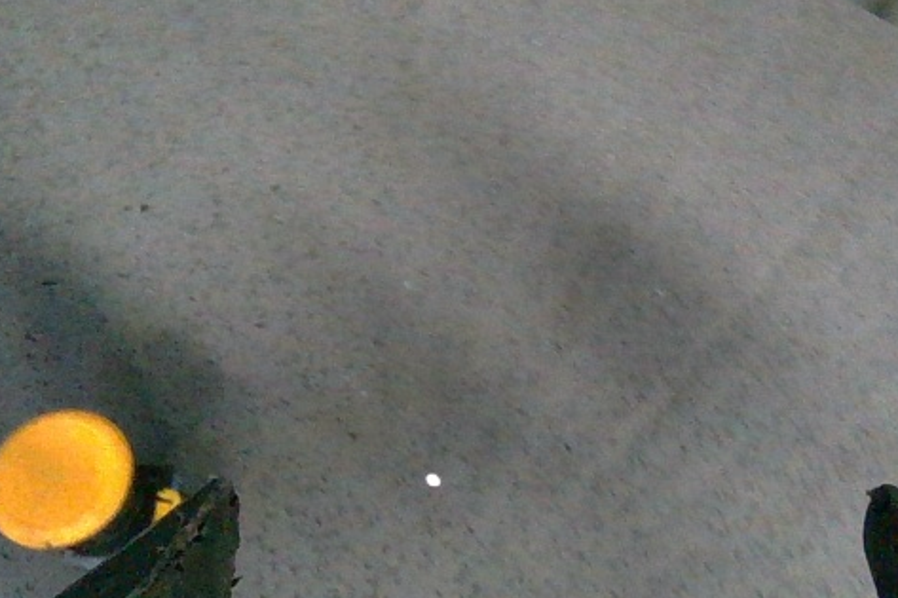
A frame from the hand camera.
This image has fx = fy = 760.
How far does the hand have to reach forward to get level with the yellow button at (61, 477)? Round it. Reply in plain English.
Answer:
Approx. 3 inches.
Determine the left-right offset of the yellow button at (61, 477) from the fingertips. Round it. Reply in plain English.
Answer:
From here, 5 inches to the left.
